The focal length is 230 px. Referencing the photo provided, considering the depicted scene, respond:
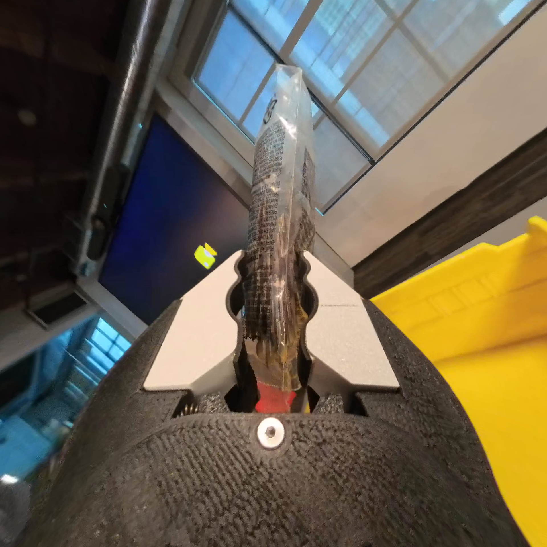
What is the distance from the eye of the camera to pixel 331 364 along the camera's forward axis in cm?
6.8

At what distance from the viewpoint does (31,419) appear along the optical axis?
15.538ft

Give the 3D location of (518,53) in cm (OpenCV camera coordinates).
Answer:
(176.1, -158.2, 165.2)

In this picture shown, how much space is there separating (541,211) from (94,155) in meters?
3.31

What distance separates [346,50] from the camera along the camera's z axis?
2.02 metres

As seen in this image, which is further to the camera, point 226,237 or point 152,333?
point 226,237

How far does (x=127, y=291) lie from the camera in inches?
79.78

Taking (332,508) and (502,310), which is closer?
(332,508)

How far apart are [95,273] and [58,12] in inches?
137.54

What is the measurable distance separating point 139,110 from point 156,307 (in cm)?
185.7

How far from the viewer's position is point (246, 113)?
249.6cm

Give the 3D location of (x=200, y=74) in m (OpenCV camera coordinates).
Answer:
(-0.788, -2.147, 2.476)

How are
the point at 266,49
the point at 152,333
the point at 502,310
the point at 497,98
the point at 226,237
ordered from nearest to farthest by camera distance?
the point at 152,333, the point at 502,310, the point at 226,237, the point at 497,98, the point at 266,49

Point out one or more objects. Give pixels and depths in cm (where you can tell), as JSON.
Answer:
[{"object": "blue monitor screen", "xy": [165, 222], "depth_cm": 152.8}, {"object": "clear plastic bag", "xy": [278, 162]}, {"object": "window", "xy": [340, 59]}]

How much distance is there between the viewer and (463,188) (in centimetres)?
210.5

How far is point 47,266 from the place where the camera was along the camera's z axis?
3592 millimetres

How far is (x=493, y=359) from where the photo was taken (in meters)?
0.22

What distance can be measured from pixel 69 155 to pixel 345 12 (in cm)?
313.4
